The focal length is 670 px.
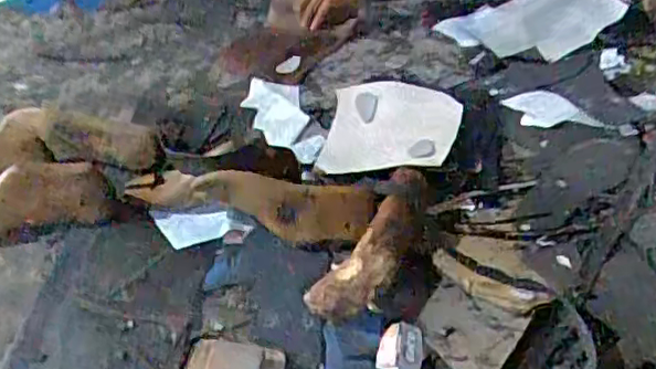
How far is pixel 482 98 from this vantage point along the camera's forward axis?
1.05m

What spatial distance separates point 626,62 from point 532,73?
6.17 inches

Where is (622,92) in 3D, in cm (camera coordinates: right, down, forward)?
(45.4, -14.3, 105.1)

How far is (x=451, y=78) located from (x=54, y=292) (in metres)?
0.68

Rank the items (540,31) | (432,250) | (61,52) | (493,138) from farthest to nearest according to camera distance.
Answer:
(61,52), (540,31), (493,138), (432,250)

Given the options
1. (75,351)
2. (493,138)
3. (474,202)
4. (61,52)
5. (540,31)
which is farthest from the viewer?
(61,52)

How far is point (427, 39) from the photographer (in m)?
1.25

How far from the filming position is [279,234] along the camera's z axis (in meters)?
0.86

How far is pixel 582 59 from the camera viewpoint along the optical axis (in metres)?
1.09

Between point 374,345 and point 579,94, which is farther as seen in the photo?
point 579,94

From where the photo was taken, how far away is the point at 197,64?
1441mm

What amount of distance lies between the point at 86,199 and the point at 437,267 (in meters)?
0.45

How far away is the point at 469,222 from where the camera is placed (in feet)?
2.82

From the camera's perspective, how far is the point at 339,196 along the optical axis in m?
0.84

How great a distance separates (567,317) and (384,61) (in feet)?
2.05

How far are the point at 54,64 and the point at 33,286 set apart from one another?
0.63m

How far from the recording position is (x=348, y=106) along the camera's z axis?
1043mm

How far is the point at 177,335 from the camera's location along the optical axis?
0.72 m

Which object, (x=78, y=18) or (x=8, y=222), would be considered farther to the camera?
(x=78, y=18)

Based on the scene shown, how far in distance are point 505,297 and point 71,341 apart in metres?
0.47

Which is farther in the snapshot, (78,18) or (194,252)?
(78,18)

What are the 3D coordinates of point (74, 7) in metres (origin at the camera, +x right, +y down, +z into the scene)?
(-0.582, -0.407, 1.504)

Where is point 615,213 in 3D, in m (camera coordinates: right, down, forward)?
(0.347, 0.035, 0.825)
